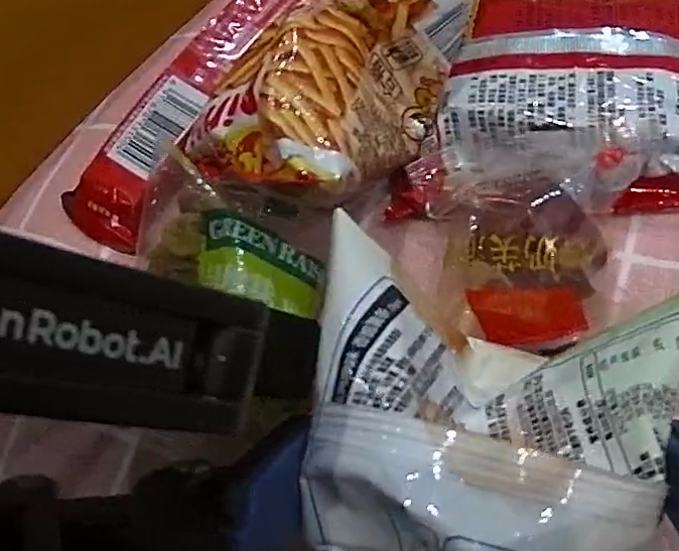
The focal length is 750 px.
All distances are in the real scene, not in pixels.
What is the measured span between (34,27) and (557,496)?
0.697 feet

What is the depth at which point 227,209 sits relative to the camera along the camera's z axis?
18.9cm

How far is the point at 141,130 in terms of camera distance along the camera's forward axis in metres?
0.233

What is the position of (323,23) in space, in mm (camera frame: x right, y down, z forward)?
(-6, -66, 191)

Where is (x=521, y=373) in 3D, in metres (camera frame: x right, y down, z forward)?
(0.032, 0.017, 0.130)

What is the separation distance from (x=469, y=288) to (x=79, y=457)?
0.396 ft

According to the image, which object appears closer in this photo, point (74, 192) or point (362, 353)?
point (362, 353)

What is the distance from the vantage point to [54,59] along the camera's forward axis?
24.1 centimetres

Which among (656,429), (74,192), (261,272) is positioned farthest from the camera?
(74,192)

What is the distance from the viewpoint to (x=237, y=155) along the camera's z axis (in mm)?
194

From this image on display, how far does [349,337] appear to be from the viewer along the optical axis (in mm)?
131

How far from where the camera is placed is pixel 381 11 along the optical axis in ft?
0.625

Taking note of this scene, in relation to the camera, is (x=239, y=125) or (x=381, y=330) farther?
(x=239, y=125)

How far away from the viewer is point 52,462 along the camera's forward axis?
205 mm

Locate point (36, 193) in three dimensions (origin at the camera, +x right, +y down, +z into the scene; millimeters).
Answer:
(-109, -28, 254)

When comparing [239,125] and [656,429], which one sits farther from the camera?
[239,125]

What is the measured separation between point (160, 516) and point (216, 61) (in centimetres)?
18.4

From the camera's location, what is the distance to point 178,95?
237mm

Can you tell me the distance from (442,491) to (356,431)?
1.7 centimetres

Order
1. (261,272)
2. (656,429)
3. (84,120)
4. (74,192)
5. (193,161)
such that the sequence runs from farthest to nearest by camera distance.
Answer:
(84,120), (74,192), (193,161), (261,272), (656,429)

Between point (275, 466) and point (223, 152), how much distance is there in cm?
10.7

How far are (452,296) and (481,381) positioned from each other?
0.229 ft

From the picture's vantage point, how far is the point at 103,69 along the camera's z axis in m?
0.260
